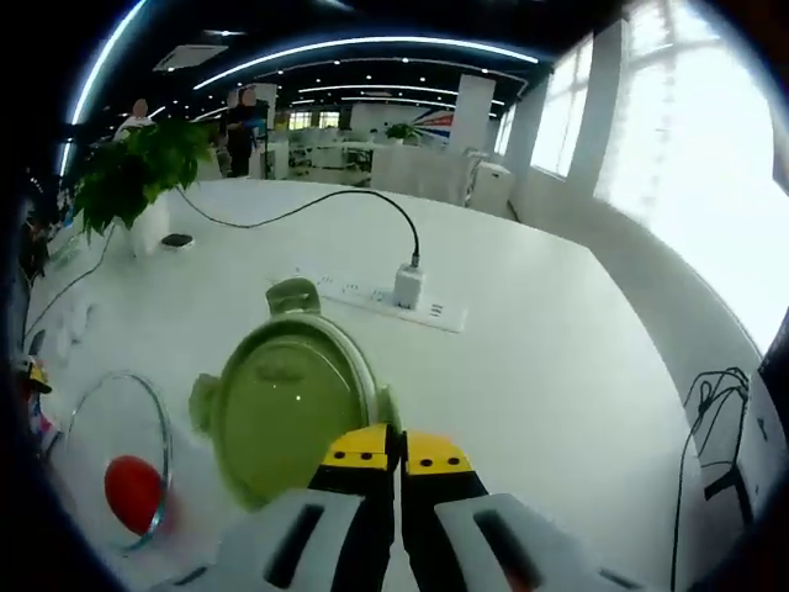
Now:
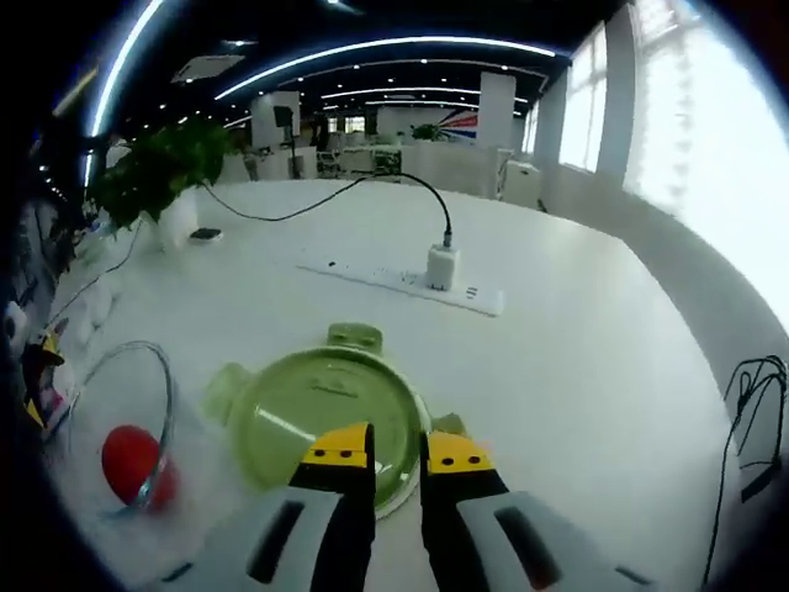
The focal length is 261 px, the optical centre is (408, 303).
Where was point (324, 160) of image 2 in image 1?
[296, 156]
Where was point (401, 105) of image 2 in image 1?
[376, 102]
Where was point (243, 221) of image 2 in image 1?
[215, 227]
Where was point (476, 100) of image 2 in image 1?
[453, 100]
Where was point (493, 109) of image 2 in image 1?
[470, 110]
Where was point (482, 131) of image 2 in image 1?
[456, 132]
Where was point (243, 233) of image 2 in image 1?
[215, 240]
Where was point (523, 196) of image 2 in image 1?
[492, 199]
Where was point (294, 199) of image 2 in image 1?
[265, 204]
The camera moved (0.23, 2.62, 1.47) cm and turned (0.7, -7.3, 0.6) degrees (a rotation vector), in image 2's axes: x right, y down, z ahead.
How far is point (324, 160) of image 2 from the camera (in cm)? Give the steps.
Match in image 1: (296, 156)
Lens distortion: too large to triangulate
Depth ≈ 415.1 cm
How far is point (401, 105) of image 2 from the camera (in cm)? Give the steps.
Match in image 1: (376, 102)
Lens distortion: too large to triangulate
Depth ≈ 425.4 cm
